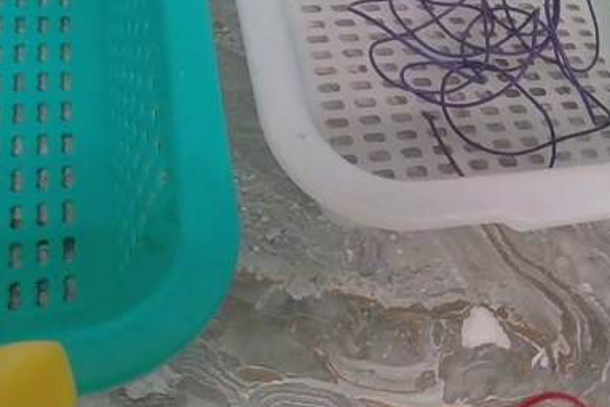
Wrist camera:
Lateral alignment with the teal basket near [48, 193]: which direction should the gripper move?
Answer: left
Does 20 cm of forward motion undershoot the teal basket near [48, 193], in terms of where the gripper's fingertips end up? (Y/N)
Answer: N
